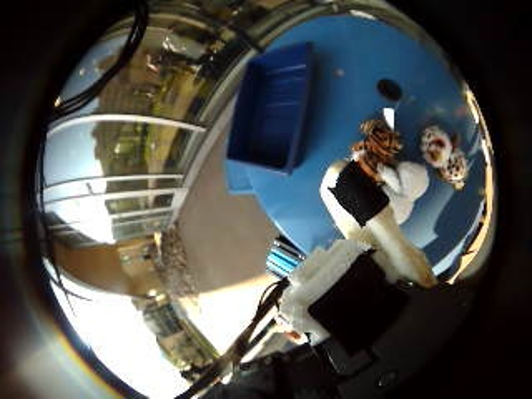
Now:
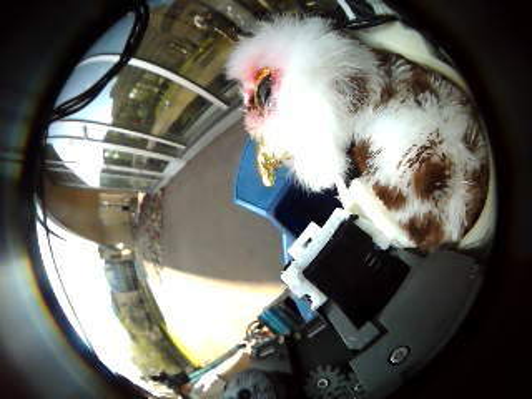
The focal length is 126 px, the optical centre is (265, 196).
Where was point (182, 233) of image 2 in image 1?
[204, 253]
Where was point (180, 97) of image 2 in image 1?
[163, 135]
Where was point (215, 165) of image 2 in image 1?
[212, 181]
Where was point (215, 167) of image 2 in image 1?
[213, 182]
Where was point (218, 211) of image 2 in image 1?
[228, 218]
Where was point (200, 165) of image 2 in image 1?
[200, 187]
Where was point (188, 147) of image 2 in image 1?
[185, 174]
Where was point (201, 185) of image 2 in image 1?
[207, 202]
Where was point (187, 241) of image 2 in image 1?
[211, 259]
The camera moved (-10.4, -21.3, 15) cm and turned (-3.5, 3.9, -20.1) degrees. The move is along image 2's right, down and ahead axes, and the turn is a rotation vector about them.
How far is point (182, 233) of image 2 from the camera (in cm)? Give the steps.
In image 1: (204, 253)
Lens distortion: too large to triangulate
Depth ~ 221.0 cm
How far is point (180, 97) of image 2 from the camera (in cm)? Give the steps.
In image 1: (163, 135)
Lens distortion: too large to triangulate
Depth ~ 102.9 cm
